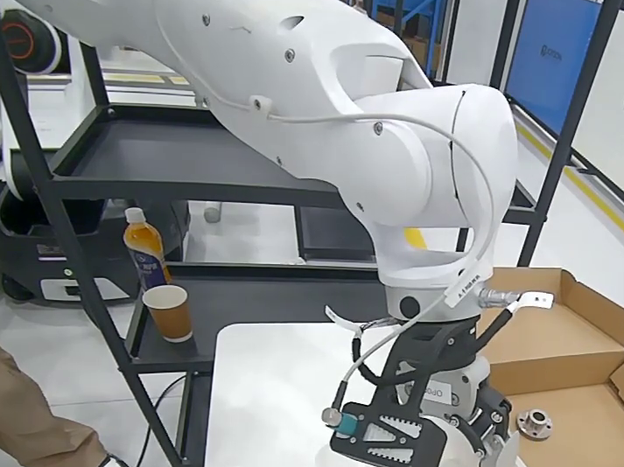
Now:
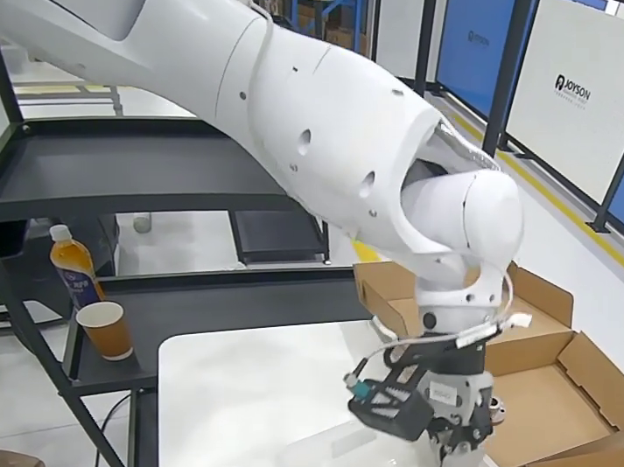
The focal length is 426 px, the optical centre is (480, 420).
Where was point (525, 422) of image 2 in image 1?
[573, 442]
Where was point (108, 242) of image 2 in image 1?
[178, 229]
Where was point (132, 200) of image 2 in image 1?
[203, 188]
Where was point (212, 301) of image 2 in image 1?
[271, 292]
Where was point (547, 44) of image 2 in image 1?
[620, 60]
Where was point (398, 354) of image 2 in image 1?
moved
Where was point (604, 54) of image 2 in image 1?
out of view
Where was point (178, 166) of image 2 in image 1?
[251, 159]
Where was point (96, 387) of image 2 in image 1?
[154, 366]
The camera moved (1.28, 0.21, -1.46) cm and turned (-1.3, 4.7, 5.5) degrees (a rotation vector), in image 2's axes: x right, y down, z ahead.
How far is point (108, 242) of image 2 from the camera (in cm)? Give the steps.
In image 1: (178, 229)
Lens distortion: too large to triangulate
Depth ≈ 123.8 cm
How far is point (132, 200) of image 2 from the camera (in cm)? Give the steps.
In image 1: (203, 188)
Lens distortion: too large to triangulate
Depth ≈ 58.1 cm
